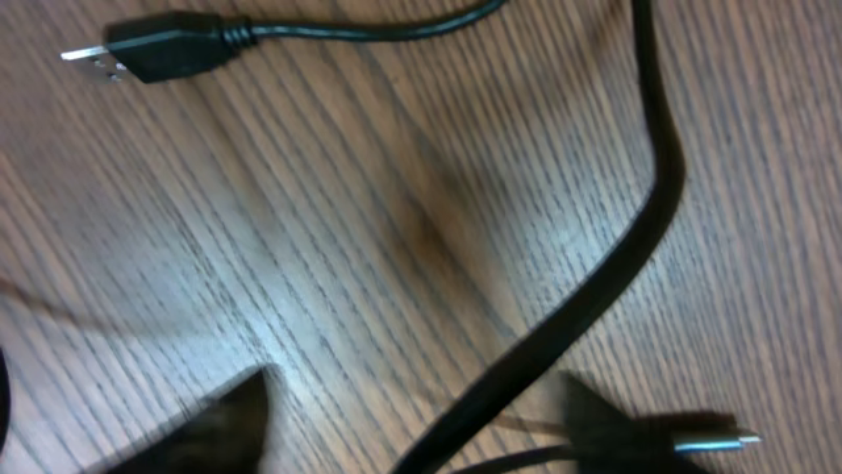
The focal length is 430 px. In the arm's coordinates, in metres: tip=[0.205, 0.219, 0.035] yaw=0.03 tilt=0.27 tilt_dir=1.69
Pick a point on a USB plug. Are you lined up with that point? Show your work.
USB plug: pixel (165, 46)
Spot straight below the gripper: (422, 315)
Offset right in the image ~ -0.070 m
Offset up in the image ~ 0.079 m
Image right, in the arm's axes = (cos(yaw), sin(yaw)) = (cos(0.03), sin(0.03)) = (1.000, 0.030)
Image up, in the arm's axes = (-sin(yaw), cos(yaw)) = (-0.030, 1.000)
Move = offset right * image right + offset up * image up = -0.070 * (1.000, 0.030) + 0.079 * (-0.030, 1.000) = (-0.072, 0.077) m
Target = tip + move = (0.205, 0.219) + (-0.072, 0.077) = (0.133, 0.296) m
Distance to move = sqrt((-0.072)**2 + 0.077**2) = 0.105 m
Lined up (within 0.02 m)? 0.105 >= 0.02, so no
